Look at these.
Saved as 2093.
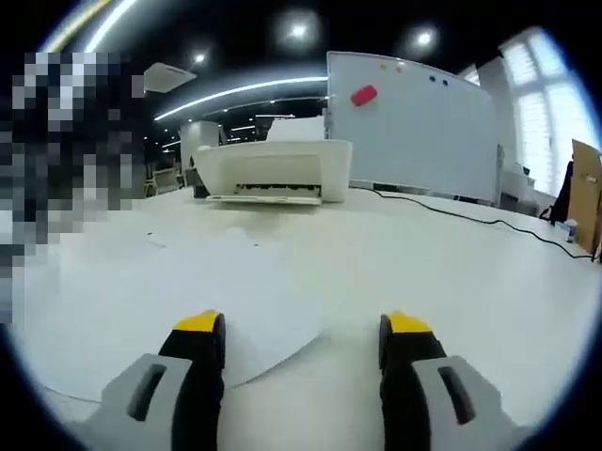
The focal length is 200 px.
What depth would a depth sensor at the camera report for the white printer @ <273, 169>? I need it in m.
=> 0.485 m
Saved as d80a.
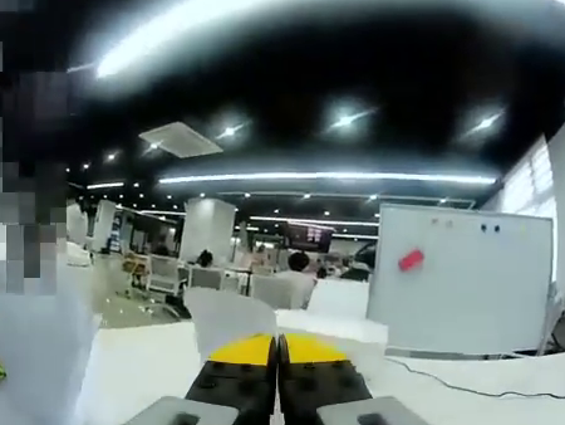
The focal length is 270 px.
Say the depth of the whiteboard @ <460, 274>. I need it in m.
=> 0.874 m
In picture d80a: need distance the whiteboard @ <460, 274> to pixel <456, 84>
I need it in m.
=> 2.259 m
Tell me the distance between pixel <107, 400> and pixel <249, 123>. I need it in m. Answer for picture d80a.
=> 3.379 m
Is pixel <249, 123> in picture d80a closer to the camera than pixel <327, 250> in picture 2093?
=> no
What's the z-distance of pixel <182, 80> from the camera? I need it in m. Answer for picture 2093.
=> 2.137 m
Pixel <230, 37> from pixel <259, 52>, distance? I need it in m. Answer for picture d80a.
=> 0.317 m
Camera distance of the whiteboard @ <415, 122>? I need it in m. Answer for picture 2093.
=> 0.631 m
